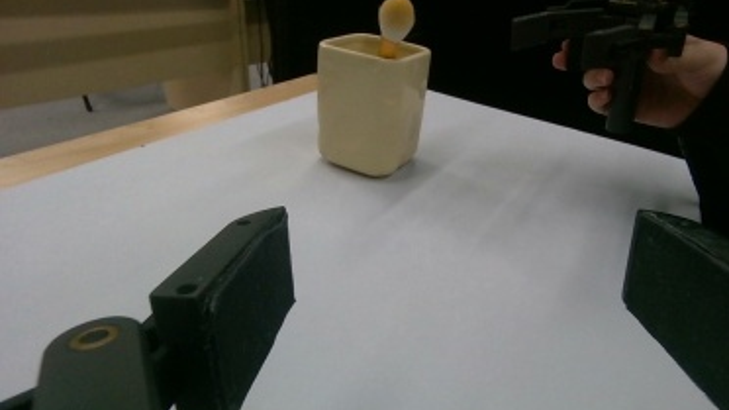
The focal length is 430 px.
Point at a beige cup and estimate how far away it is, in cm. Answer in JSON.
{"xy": [371, 85], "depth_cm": 35.3}
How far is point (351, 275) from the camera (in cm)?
29.1
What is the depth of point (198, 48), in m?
1.625
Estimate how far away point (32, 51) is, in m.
1.212
